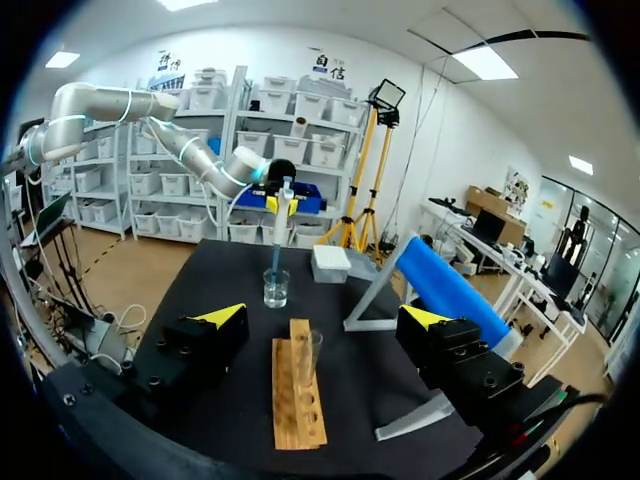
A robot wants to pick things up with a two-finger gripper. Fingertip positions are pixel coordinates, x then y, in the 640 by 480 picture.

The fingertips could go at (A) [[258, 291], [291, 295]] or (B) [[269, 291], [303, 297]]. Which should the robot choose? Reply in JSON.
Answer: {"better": "A", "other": "finger_hits_object"}

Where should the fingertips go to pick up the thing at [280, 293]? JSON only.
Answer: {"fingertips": [[258, 289], [291, 293]]}

